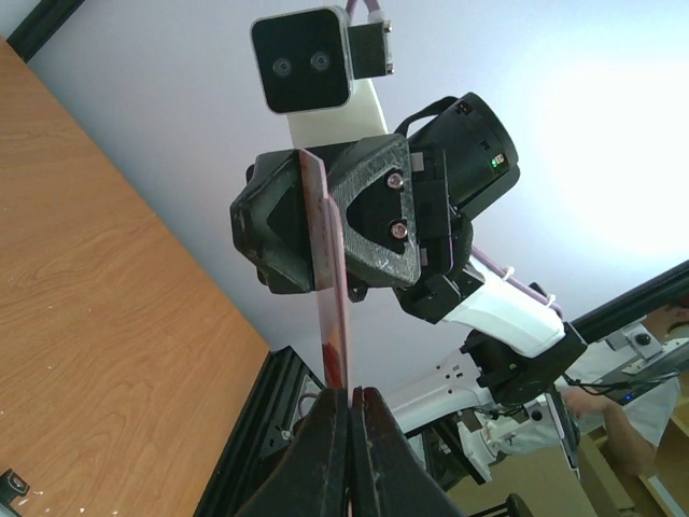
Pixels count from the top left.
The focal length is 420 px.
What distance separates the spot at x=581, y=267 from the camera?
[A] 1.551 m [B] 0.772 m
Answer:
[B]
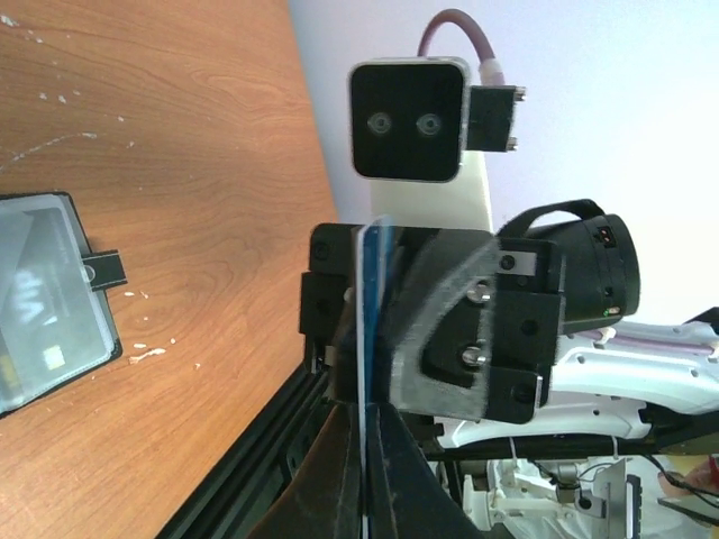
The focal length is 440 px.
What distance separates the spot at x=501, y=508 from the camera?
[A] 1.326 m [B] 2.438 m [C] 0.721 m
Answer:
[A]
